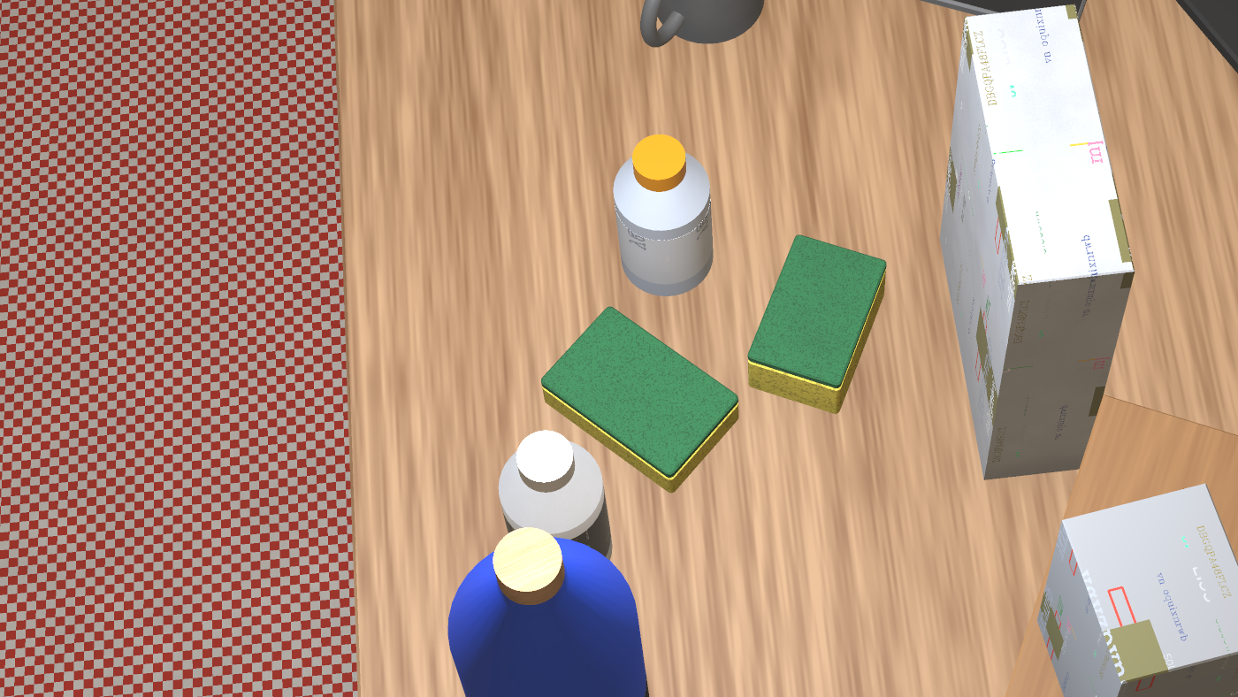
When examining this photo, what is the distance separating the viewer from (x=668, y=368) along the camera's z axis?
1444 mm

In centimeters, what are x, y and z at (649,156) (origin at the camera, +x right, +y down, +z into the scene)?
(1.7, -10.8, 141.1)

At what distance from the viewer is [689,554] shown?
1421 mm

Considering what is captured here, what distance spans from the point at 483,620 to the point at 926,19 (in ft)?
2.02

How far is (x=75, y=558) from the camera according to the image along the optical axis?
242.5 cm

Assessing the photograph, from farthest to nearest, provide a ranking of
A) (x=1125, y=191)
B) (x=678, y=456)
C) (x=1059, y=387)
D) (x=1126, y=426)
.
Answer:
(x=1125, y=191)
(x=678, y=456)
(x=1059, y=387)
(x=1126, y=426)

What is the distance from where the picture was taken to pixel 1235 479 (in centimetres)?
121.0

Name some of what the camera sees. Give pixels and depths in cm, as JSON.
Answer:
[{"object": "sponge", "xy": [816, 324], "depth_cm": 143.8}]

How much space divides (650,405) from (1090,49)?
1.225 feet

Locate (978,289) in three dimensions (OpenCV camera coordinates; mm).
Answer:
(195, -32, 1363)

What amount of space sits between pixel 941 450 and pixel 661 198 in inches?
8.53

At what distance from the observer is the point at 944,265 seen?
4.901 ft

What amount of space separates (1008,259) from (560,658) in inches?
12.25

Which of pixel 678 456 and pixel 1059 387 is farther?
pixel 678 456

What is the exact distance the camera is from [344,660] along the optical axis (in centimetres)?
236.1

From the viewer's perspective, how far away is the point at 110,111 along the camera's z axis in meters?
2.66

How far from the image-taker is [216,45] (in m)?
2.69

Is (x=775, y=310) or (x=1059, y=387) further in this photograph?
(x=775, y=310)
